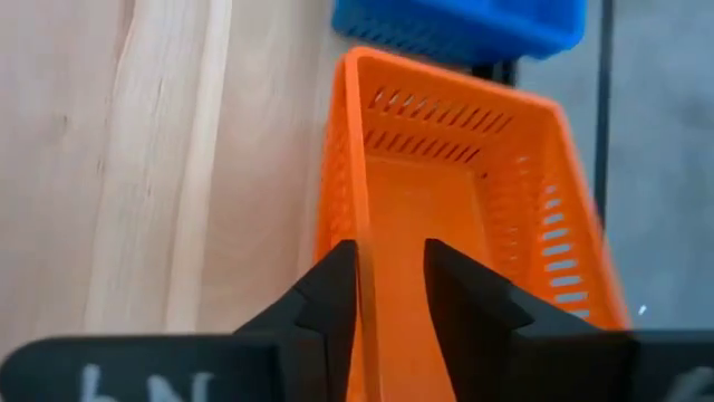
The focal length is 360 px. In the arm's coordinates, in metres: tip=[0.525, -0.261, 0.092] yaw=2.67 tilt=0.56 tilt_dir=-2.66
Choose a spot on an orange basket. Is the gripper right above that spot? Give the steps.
Orange basket: pixel (452, 168)
Spot straight below the gripper: (317, 250)
Offset right in the image ≈ 0.077 m
Offset up in the image ≈ 0.047 m
Image right, in the arm's axes = (cos(yaw), sin(yaw)) = (cos(2.67), sin(2.67)) = (-0.891, 0.454)
Image up, in the arm's axes = (-sin(yaw), cos(yaw)) = (-0.454, -0.891)
Move = offset right · image right + offset up · image up = 0.077 · (-0.891, 0.454) + 0.047 · (-0.454, -0.891) = (-0.090, -0.007) m
New position = tip + move = (0.525, -0.261) + (-0.090, -0.007) = (0.435, -0.268) m
Length of the move = √((-0.090)² + (-0.007)²) = 0.090 m
Lined up (within 0.02 m)? 0.090 ≥ 0.02, so no
